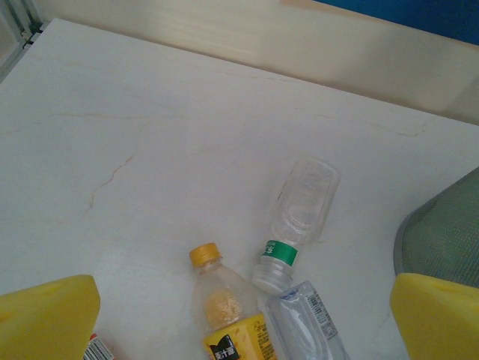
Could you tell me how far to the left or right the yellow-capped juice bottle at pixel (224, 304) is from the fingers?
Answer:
Left: 1.6 cm.
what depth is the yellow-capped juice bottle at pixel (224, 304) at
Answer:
27.1 cm.
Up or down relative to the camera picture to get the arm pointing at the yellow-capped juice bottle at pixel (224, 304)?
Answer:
Down.
